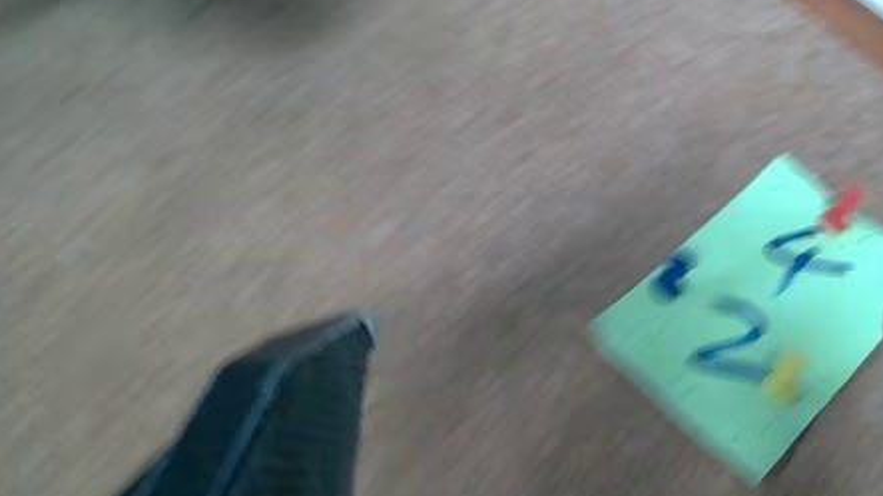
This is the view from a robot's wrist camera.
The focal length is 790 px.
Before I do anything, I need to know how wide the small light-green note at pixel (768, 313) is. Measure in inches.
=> 2.0 in or so.
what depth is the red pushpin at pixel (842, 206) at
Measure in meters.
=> That's 0.209 m.
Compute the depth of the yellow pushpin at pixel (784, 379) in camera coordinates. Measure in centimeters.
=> 18.1 cm from the camera.
